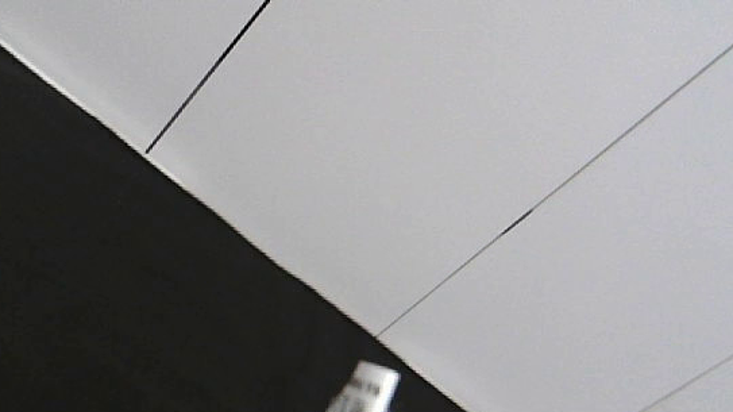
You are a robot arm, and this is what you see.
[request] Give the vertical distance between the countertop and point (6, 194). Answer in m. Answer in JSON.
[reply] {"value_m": 0.00}
